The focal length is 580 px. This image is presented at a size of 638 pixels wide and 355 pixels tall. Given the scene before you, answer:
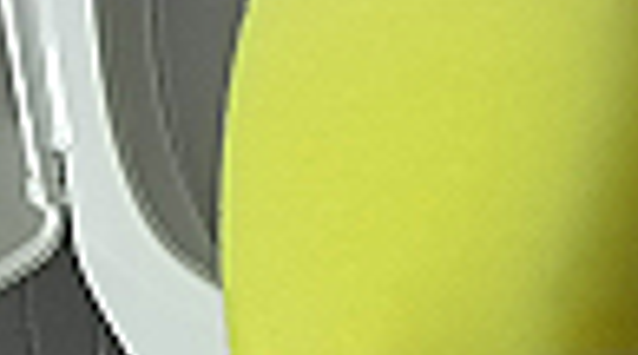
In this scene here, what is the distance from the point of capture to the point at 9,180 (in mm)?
383

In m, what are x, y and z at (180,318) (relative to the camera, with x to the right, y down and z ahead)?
(-0.068, 0.070, 0.283)

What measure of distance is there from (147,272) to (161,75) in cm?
12.7

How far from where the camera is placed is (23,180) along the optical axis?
0.39 m

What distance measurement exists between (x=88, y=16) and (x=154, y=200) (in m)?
0.11

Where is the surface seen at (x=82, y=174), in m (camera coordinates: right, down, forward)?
(-0.143, -0.002, 0.352)

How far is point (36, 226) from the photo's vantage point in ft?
1.28

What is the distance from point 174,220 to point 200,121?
0.08 m

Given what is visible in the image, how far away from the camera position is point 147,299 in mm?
305

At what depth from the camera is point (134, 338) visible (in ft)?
1.04

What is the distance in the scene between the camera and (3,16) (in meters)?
0.37

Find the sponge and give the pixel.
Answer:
(555, 200)

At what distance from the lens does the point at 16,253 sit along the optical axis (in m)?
0.39

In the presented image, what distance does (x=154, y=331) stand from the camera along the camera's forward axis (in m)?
0.30
